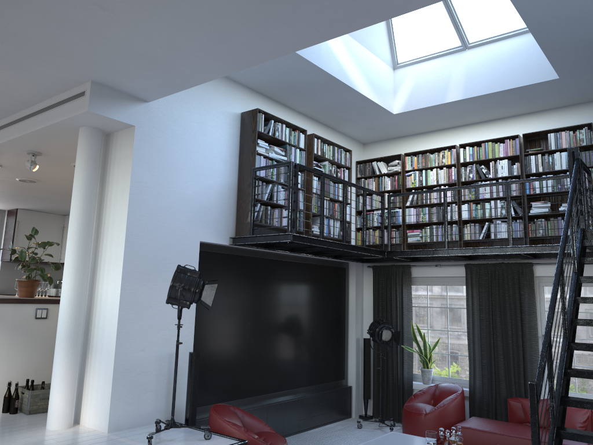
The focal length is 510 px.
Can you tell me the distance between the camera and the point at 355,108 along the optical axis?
7413 millimetres

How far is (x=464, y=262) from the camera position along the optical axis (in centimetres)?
763

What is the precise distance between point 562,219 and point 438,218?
1.69 meters

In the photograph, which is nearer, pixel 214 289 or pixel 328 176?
pixel 214 289

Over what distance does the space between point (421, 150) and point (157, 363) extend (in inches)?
198

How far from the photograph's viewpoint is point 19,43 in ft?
14.1

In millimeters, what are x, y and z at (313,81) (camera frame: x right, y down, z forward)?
(218, -1528, 6543)

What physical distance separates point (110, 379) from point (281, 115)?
408 cm

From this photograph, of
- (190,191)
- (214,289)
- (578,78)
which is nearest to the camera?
(214,289)

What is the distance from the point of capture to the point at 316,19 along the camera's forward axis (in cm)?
379

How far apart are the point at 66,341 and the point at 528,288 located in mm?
5705

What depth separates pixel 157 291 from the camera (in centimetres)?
537

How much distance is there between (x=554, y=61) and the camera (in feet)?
19.1

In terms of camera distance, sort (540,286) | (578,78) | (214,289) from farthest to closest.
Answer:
(540,286), (578,78), (214,289)

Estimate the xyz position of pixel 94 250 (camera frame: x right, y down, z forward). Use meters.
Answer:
(-2.14, 0.52, 5.44)

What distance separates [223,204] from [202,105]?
47.4 inches

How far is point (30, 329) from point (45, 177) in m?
2.77

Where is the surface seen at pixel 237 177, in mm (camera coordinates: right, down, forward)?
(-748, -306, 6466)

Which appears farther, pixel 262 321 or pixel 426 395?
pixel 426 395

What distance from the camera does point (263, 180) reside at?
656 cm

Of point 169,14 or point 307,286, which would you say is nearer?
point 169,14

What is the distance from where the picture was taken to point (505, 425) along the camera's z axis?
621 centimetres

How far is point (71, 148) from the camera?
6250 mm
